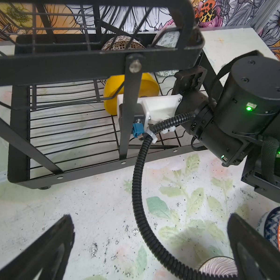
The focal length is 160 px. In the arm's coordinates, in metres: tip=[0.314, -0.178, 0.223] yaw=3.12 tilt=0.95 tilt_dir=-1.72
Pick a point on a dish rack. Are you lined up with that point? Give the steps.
Dish rack: pixel (16, 135)
Where the gripper would land if it went straight down: (140, 224)
Error right in the image ≈ -0.102 m
Error up in the image ≈ 0.060 m
Image right, in the arm's axes = (cos(yaw), sin(yaw)) = (cos(3.12), sin(3.12)) = (-1.000, 0.022)
Image up, in the arm's axes = (-sin(yaw), cos(yaw)) = (-0.022, -1.000)
Move = error right * image right + error up * image up = -0.102 * (-1.000, 0.022) + 0.060 * (-0.022, -1.000) = (0.101, -0.062) m
Goal = tip + move = (0.314, -0.178) + (0.101, -0.062) = (0.415, -0.240) m
Length of the move = sqrt(0.101^2 + (-0.062)^2) = 0.119 m
Lined up (within 0.02 m)? 0.119 >= 0.02, so no
